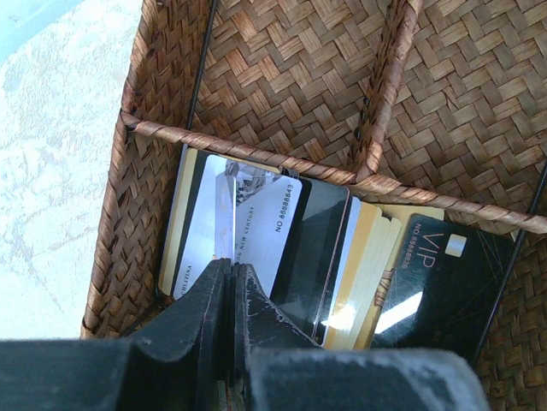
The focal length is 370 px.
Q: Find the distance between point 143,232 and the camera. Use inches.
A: 7.2 in.
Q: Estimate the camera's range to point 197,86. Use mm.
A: 206 mm.
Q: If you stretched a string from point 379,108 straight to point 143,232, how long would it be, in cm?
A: 12.5 cm.
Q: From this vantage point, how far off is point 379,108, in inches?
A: 5.1 in.
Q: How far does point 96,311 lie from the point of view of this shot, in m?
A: 0.149 m.
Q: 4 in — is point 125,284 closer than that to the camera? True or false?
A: False.
